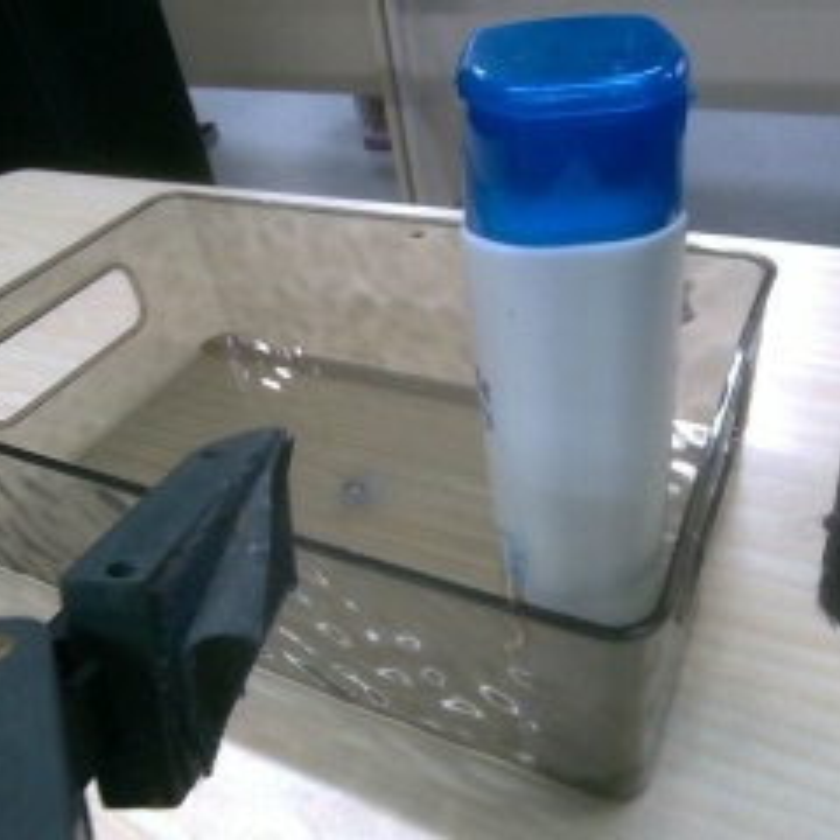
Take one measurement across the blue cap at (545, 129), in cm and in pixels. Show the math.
Real size ≈ 2.9 cm
Edge pixels: (467, 129), (684, 129)
Size in pixels = 684 − 467 = 217 px
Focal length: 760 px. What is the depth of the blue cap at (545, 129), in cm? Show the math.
Depth = focal length × real size / size in pixels = 760 × 2.9 / 217 = 10.2 cm
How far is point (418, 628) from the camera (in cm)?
17.0
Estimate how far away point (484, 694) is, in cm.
18.0
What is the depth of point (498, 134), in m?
0.101
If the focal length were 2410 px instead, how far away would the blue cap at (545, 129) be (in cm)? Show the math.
Depth = focal length × real size / size in pixels = 2410 × 2.9 / 217 = 32.2 cm
